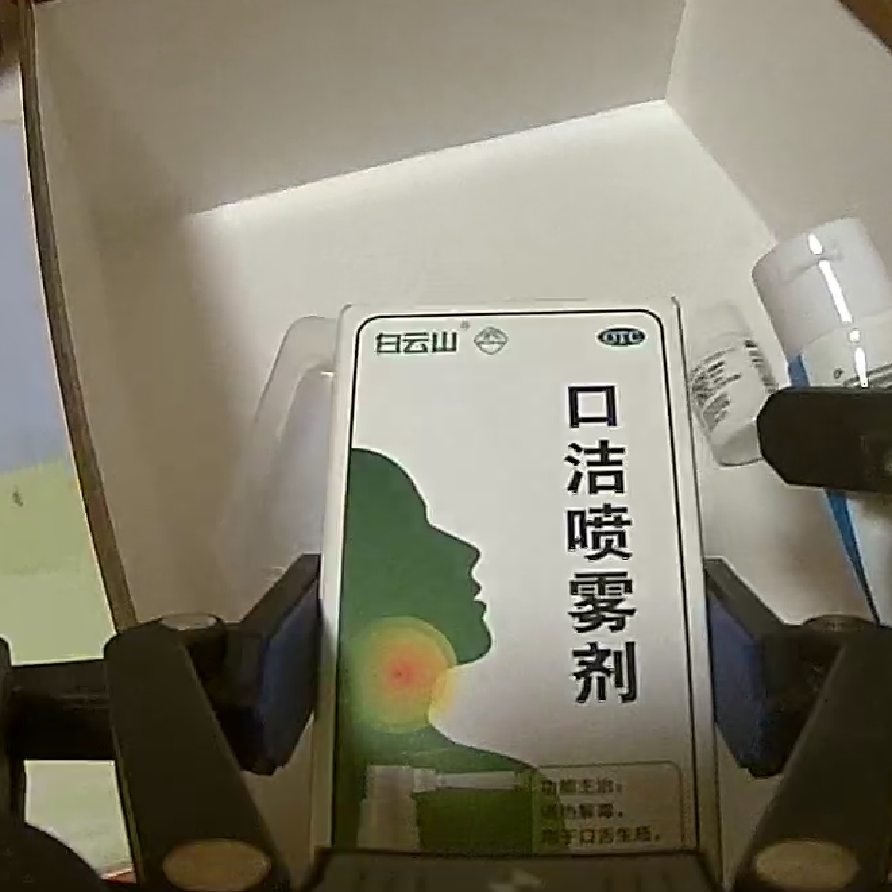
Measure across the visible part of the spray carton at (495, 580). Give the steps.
Real size ≈ 5.1 cm
Edges: (322, 585), (702, 575)
Apparent size = √((702 − 322)² + (585 − 575)²) = 380 px
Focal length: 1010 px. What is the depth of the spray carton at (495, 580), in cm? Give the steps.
Distance from the camera = focal length × real size / apparent size = 1010 × 5.1 / 380 = 13.6 cm
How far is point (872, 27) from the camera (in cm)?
28.8
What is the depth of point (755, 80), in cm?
35.5
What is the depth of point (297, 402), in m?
0.31
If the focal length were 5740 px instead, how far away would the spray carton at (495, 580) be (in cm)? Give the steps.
Distance from the camera = focal length × real size / apparent size = 5740 × 5.1 / 380 = 77.0 cm
